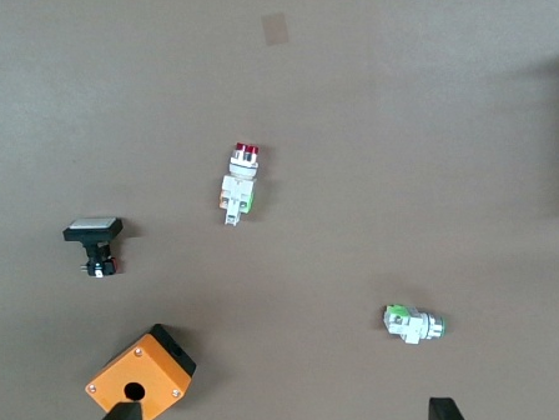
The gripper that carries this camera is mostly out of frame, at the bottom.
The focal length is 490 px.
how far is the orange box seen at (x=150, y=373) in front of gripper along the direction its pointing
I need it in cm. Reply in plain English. The forward offset of the orange box seen at (x=150, y=373) from the gripper's fingertips along the approach axis is 31.5 centimeters.
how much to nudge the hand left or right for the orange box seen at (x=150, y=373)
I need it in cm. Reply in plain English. To line the gripper up with the orange box seen at (x=150, y=373), it needs to move 16.2 centimeters left.
